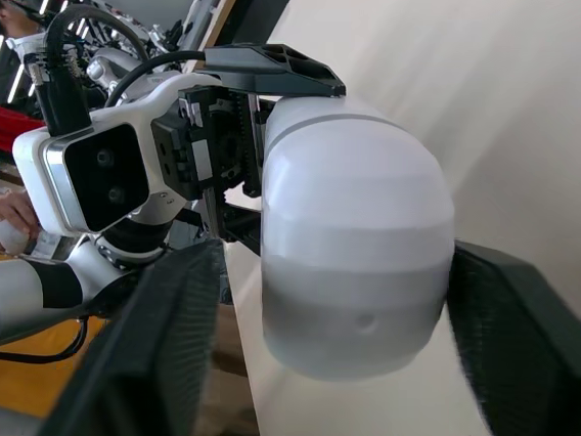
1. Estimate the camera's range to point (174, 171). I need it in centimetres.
18.1 cm
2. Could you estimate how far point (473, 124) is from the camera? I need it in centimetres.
20.7 cm
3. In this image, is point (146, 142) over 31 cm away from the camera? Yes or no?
No
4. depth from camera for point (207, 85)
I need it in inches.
7.2 in
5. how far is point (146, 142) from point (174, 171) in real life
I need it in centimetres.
2.0 cm
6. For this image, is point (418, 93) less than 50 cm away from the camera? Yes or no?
Yes
